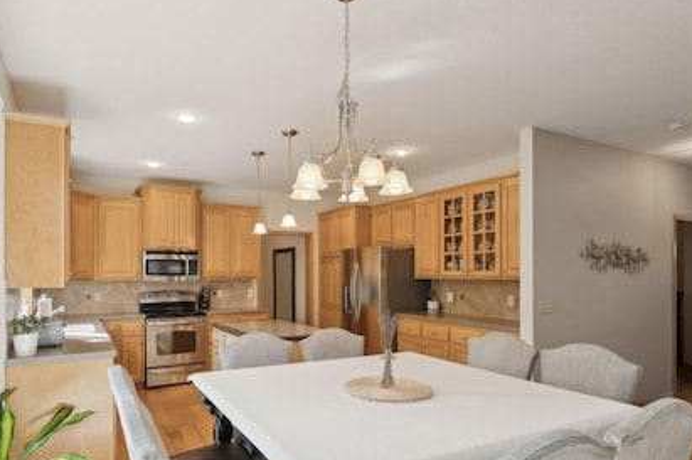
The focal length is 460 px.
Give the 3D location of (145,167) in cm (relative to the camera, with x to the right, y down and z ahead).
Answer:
(-223, -68, 499)

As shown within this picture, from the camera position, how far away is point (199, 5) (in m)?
2.05

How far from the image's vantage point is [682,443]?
1.41 metres

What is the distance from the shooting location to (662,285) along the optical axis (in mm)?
4921

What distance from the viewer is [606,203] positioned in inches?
176

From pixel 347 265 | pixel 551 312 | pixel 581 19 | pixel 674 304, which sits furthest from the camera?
pixel 347 265

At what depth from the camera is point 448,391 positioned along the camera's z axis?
6.73ft

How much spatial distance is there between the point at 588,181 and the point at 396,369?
9.39ft

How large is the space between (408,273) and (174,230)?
9.27ft

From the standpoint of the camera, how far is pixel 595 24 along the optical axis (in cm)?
240

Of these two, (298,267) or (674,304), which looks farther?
(298,267)

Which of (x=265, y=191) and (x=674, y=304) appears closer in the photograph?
(x=674, y=304)

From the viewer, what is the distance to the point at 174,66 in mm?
2618

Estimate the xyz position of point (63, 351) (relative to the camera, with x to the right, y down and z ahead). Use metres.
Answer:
(-1.74, 0.74, 2.62)

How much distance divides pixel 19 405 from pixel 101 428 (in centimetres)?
49

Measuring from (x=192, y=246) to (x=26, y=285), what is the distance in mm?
3031

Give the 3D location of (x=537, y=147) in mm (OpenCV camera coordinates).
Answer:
(1507, -641, 3987)

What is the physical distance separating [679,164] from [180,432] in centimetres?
555

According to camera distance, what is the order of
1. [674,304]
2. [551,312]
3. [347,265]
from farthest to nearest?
[347,265] > [674,304] > [551,312]

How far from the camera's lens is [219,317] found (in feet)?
17.9

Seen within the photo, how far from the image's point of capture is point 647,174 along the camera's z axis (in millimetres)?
4906

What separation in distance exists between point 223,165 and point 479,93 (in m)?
2.83
